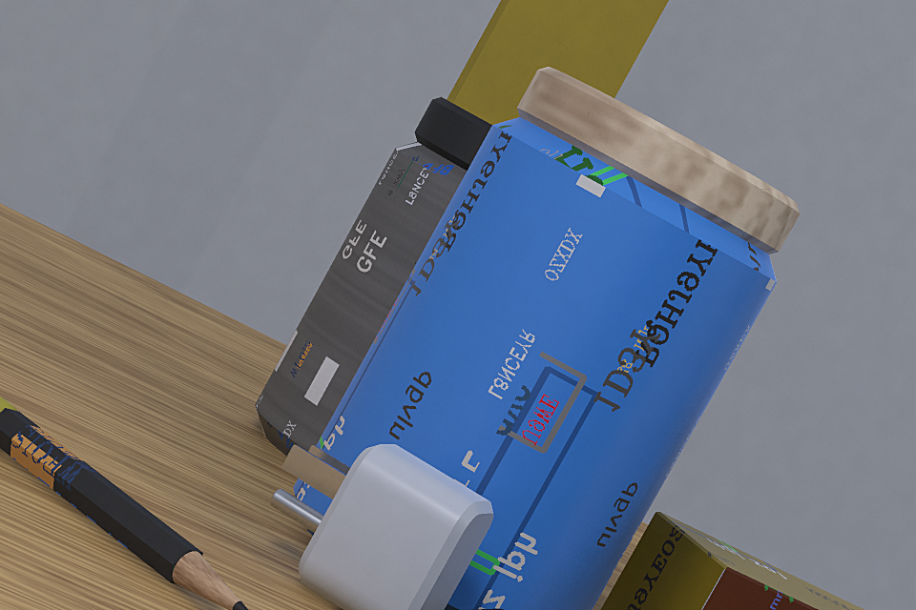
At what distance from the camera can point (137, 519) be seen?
478mm

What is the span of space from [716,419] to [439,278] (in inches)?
174.58

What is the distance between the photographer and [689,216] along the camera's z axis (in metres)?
0.563

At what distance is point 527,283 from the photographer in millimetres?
562

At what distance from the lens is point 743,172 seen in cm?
56.6

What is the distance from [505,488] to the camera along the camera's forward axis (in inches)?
22.18

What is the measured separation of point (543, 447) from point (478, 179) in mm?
71

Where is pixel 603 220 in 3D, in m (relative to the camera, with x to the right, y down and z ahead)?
(0.035, -0.020, 0.558)

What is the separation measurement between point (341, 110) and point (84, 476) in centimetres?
387.9

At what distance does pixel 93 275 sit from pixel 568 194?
0.295 meters

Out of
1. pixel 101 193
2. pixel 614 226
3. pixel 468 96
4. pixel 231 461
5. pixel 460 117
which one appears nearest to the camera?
pixel 614 226

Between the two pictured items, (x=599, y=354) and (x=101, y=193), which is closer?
(x=599, y=354)

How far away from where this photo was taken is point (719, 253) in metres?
0.564

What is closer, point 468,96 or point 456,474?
point 456,474

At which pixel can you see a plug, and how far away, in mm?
(384,528), 522 mm

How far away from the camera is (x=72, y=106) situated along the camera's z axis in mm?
4110

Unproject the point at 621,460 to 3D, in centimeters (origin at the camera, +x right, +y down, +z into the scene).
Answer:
(4.0, 3.8, 57.1)

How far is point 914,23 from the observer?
4.869m
